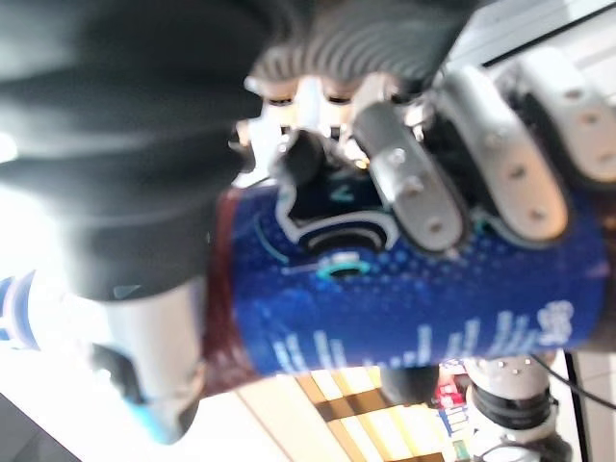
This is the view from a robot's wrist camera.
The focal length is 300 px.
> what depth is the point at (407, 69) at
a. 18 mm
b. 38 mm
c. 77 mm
c
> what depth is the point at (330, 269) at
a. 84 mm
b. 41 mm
a
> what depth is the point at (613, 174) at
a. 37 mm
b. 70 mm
b
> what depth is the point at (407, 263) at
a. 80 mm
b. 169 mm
a
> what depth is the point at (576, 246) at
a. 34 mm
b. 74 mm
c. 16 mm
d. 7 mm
b
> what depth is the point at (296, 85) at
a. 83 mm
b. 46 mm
a
